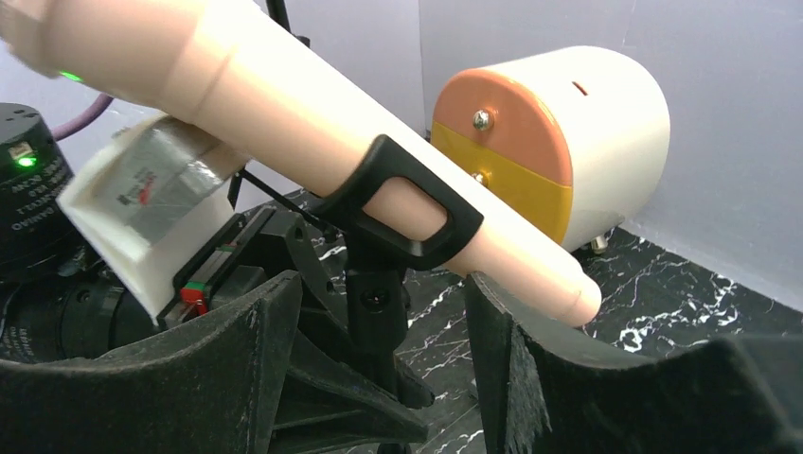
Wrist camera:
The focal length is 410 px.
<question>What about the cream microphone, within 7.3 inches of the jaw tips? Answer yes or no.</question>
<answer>Yes.</answer>
